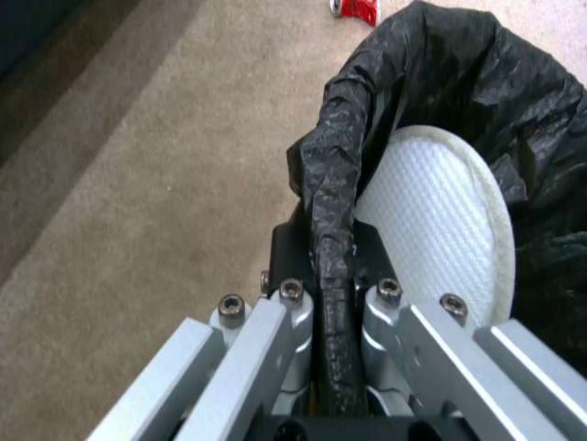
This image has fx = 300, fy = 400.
> how far away is point (308,42) from the camera in this shot
(Unit: millimetres)
665 mm.
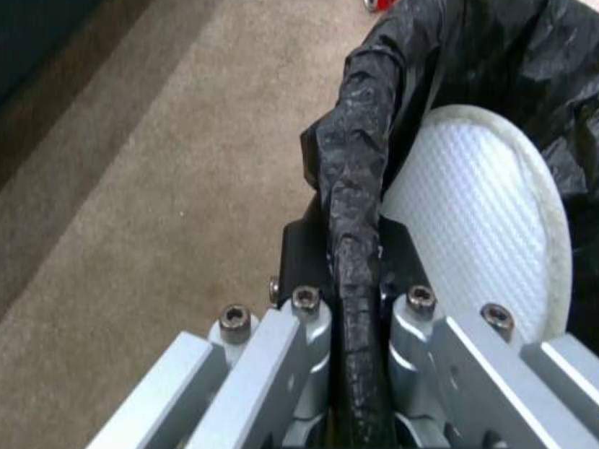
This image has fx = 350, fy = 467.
> how far away is point (213,89) from the camera in this shot
(Unit: millimetres)
620 mm.
